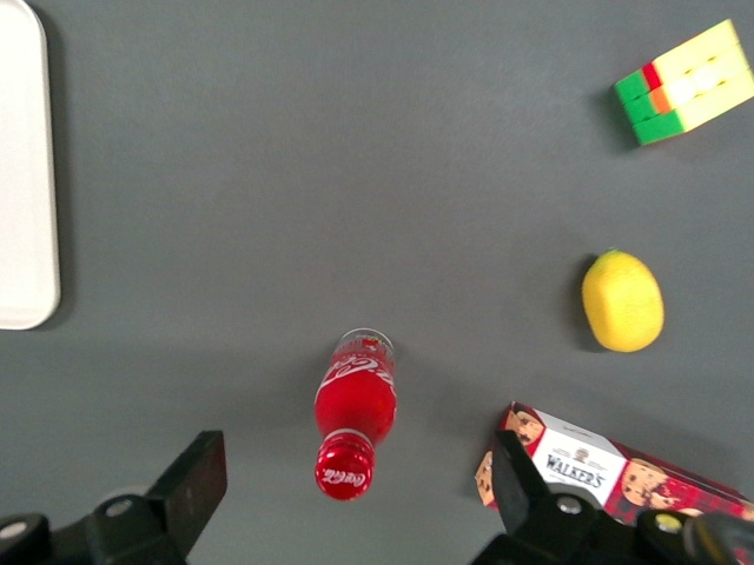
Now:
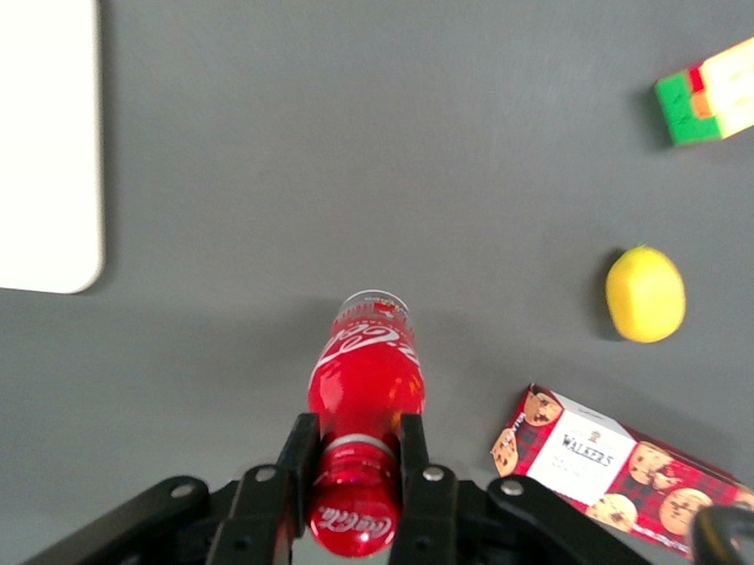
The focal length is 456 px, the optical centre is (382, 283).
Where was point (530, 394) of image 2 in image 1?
[511, 413]
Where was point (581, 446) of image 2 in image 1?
[567, 467]
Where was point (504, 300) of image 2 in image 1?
[476, 315]
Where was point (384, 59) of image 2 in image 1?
[335, 75]
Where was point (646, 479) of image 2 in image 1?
[641, 500]
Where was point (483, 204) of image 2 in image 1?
[447, 216]
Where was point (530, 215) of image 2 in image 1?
[497, 225]
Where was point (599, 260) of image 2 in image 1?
[572, 268]
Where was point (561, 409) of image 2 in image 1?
[543, 427]
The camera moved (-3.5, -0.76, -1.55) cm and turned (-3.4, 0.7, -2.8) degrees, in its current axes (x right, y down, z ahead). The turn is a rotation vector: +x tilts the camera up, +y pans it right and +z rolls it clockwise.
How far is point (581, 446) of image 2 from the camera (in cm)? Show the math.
In image 1: (567, 467)
Lens distortion: small
Without the rotation = (567, 467) rotated by (3.4, -0.7, 2.8) degrees = (548, 444)
Disparity in x = 548 - 581 = -33 px
Pixels from centre = 548 - 382 = 166 px
Depth = (focal length * move right - pixels from centre * move ahead) / disparity = (456 * (-3.5) - 166 * (-1.55)) / (-33) = (-1596 - (-257.3)) / (-33) = -1338.7 / (-33) = 40.6 cm
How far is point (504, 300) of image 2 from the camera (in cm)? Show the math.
In image 1: (476, 315)
Lens distortion: small
Without the rotation = (476, 315) rotated by (3.4, -0.7, 2.8) degrees = (469, 292)
Disparity in x = 469 - 504 = -35 px
Pixels from centre = 469 - 382 = 87 px
Depth = (focal length * move right - pixels from centre * move ahead) / disparity = (456 * (-3.5) - 87 * (-1.55)) / (-35) = (-1596 - (-134.85)) / (-35) = -1461.15 / (-35) = 41.7 cm
